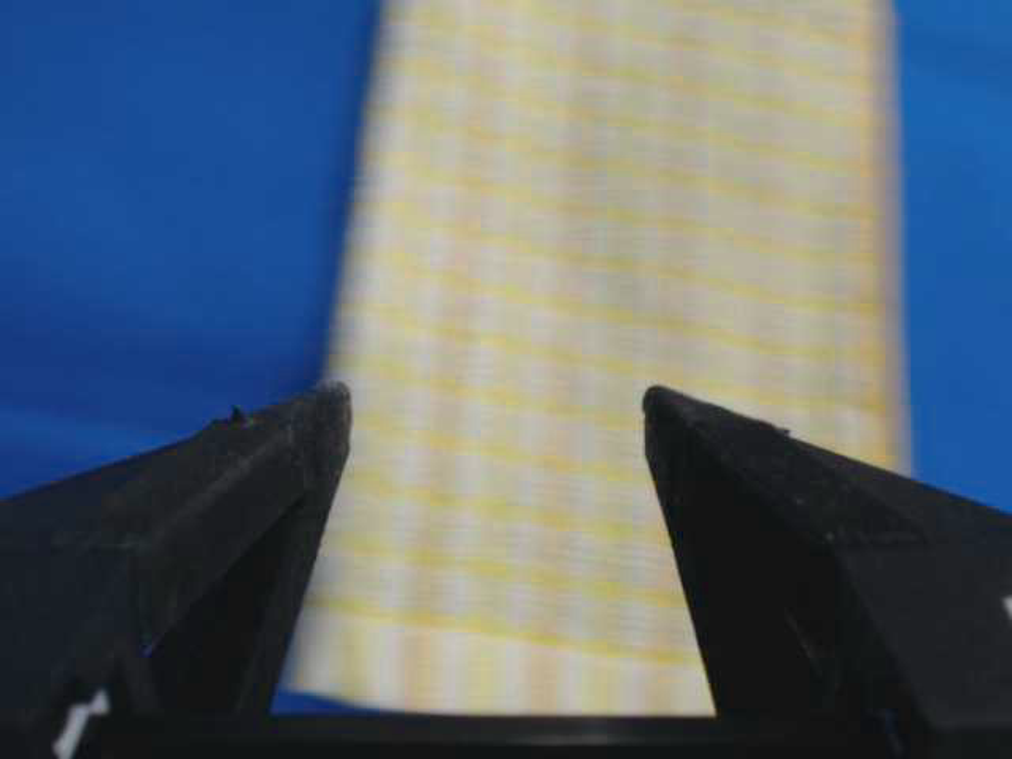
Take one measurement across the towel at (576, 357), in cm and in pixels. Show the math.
Physical size: about 14.4 cm
Endpoints: (336, 357), (897, 357)
Apparent size = 897 - 336 = 561 px
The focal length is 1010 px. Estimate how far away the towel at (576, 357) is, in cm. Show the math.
Distance = focal length * physical size / apparent size = 1010 * 14.4 / 561 = 25.9 cm
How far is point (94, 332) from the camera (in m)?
0.225
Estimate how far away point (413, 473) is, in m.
0.229
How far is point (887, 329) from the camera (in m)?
0.262
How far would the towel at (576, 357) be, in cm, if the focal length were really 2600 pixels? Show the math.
Distance = focal length * physical size / apparent size = 2600 * 14.4 / 561 = 66.7 cm
